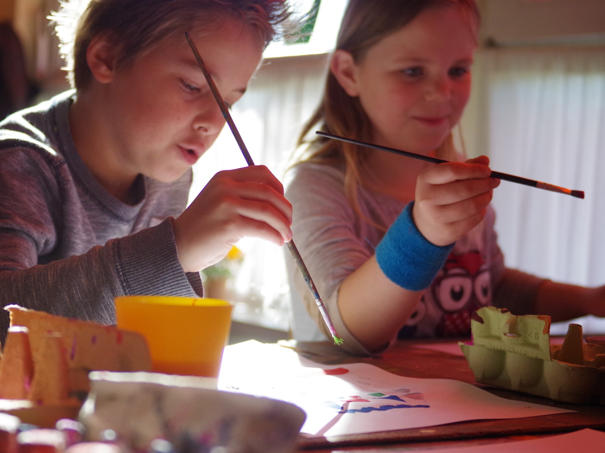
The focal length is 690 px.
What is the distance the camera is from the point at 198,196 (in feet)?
2.29

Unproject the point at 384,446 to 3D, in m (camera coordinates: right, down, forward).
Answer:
(0.06, 0.16, 0.51)

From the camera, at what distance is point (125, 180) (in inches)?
44.5

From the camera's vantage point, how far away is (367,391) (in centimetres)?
68

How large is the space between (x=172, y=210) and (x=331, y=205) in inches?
11.7

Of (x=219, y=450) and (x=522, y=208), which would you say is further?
(x=522, y=208)

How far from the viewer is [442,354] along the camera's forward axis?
3.05 feet

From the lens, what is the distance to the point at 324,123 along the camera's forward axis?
1.35 m

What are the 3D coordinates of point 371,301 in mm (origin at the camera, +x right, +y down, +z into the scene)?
(92, 101, 932)

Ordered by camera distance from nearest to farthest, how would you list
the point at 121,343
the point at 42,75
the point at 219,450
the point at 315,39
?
the point at 219,450 → the point at 121,343 → the point at 315,39 → the point at 42,75

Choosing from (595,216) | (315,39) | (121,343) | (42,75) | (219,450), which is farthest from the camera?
(42,75)

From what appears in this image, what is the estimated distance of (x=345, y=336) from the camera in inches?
37.2

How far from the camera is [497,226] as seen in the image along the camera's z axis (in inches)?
75.8

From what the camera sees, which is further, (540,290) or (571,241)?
(571,241)

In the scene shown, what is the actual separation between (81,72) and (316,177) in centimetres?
44

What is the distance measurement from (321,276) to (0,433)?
2.58 feet

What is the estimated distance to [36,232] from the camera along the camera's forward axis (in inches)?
32.7

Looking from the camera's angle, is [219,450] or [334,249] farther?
[334,249]

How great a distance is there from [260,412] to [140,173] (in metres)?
0.86

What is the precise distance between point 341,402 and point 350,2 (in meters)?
0.91

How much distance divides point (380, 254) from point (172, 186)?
50 cm

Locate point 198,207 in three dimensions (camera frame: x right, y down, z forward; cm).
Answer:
(-10, -2, 69)

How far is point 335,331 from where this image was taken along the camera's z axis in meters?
0.88
